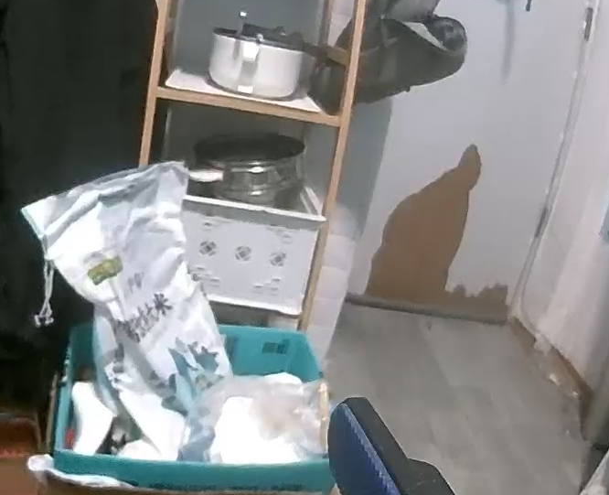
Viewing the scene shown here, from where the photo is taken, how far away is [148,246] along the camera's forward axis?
68.8 cm

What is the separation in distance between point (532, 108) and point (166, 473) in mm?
1605

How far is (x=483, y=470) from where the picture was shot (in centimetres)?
124.3

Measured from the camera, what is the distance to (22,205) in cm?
60.8

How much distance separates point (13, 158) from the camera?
59.0 cm

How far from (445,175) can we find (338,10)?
0.848 meters

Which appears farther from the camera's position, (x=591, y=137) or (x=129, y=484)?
(x=591, y=137)

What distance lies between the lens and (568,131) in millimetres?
1747

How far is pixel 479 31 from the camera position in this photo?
1582mm

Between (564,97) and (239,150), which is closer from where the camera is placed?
(239,150)

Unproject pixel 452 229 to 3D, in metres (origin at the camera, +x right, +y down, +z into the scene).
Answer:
(0.494, -0.060, 1.828)

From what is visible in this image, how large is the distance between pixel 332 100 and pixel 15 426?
74.0 cm

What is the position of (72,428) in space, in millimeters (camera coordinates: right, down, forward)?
(-276, 225, 625)

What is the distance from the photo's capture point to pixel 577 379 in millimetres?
1667

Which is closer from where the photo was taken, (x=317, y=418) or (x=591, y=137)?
(x=317, y=418)

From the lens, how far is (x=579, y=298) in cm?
172.5

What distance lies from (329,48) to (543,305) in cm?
134.9

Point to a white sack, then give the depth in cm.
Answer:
(143,291), 68.4 cm
